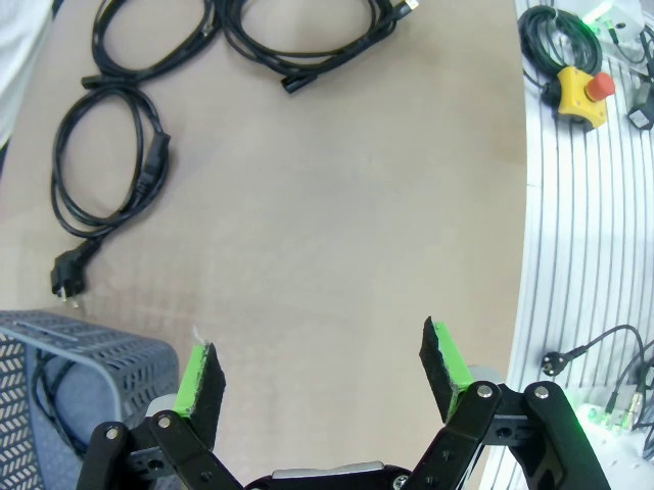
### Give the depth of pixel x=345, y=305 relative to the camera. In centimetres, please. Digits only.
31.9

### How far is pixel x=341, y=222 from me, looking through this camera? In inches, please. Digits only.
12.7

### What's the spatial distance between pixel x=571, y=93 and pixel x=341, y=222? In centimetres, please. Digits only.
42.2

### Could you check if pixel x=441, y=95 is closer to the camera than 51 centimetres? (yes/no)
Yes.

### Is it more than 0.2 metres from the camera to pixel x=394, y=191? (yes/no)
Yes.

